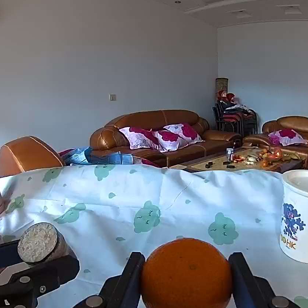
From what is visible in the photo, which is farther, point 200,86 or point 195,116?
point 200,86

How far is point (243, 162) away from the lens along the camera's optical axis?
1.79 meters

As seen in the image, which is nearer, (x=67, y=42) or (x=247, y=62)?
(x=67, y=42)

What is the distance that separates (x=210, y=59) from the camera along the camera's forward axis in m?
4.30

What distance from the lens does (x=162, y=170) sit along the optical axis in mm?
409

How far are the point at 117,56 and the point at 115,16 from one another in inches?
25.52

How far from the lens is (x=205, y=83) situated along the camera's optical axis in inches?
168.40

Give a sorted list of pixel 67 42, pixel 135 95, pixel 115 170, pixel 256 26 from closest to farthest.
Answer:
pixel 115 170
pixel 67 42
pixel 135 95
pixel 256 26

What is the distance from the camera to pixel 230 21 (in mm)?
3864

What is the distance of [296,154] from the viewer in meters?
1.95

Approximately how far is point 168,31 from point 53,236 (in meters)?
4.02

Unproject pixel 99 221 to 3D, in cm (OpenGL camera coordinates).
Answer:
(-9.1, -10.6, -34.8)

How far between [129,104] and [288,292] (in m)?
3.20

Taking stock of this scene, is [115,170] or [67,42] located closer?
[115,170]

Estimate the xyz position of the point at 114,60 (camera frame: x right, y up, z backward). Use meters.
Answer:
(-0.570, 1.315, -2.961)

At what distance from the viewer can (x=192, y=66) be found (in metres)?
3.98

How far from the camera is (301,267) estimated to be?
0.20 metres

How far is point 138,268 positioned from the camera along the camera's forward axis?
0.320 ft

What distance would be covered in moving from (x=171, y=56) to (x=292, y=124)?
228.2cm

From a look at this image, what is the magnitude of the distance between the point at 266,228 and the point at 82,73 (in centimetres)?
286.1

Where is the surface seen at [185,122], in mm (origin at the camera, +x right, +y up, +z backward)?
(475, 494, -3512)

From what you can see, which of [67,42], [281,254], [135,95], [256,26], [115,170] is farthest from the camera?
[256,26]

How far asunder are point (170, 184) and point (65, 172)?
23.8 centimetres
